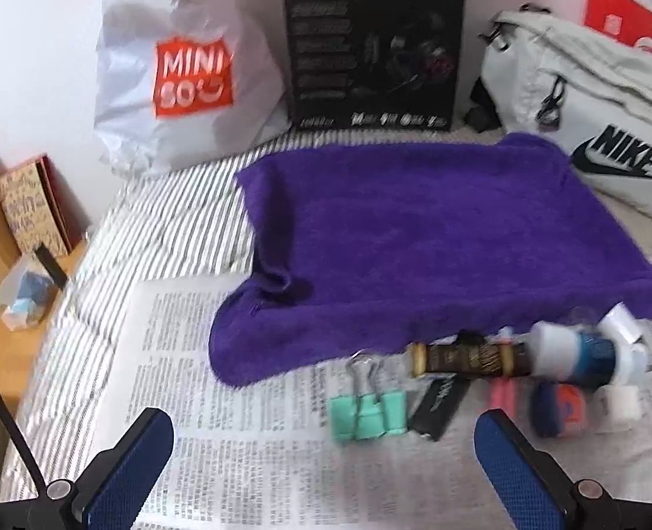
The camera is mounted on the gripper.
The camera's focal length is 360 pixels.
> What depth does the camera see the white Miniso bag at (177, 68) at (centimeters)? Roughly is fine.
32
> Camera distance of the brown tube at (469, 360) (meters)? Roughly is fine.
0.20
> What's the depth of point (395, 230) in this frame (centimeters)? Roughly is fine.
32
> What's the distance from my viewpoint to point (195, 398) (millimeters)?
209
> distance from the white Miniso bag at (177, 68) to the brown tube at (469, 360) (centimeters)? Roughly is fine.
38
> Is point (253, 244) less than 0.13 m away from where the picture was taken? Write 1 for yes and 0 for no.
0
